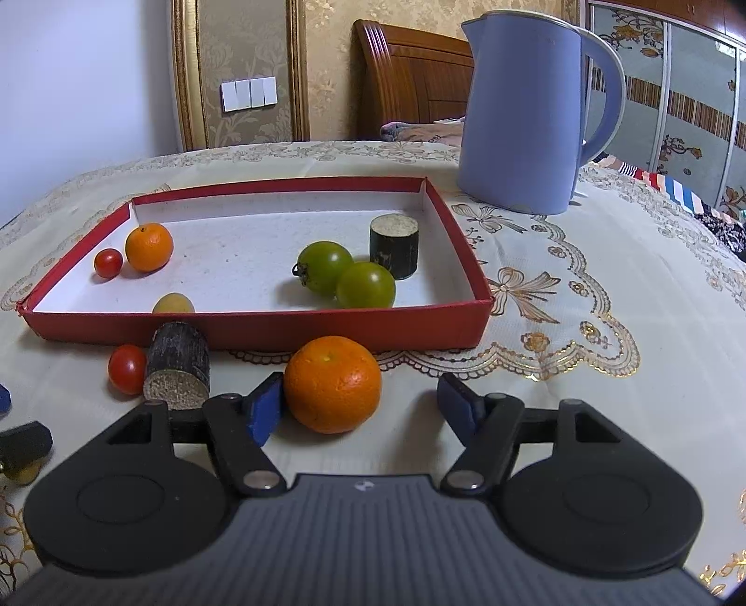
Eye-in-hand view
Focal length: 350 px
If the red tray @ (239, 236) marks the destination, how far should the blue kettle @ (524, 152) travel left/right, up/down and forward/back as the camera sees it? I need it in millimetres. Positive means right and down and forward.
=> (-282, 101, -31)
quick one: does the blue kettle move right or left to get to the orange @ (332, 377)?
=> left
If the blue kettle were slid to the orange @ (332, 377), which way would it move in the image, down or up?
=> down
